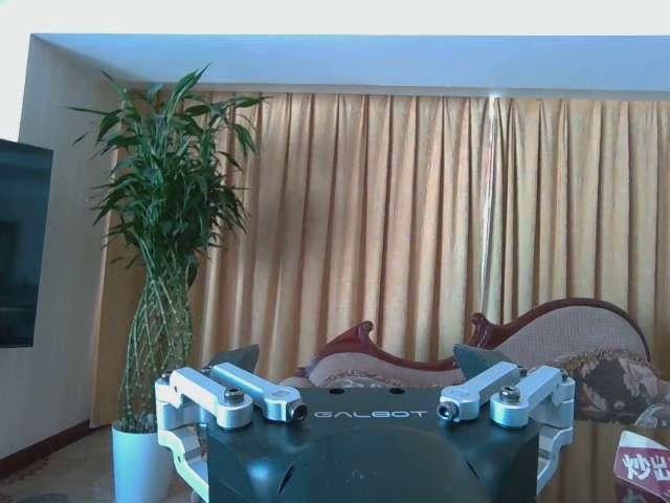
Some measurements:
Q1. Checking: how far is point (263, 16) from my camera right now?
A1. 2.00 metres.

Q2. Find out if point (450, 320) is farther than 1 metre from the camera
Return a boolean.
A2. True

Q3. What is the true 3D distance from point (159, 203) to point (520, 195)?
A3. 2.15 metres.

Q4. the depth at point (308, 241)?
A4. 2.74 metres.

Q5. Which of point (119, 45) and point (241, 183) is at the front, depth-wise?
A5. Point (119, 45).

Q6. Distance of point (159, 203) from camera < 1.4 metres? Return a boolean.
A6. False

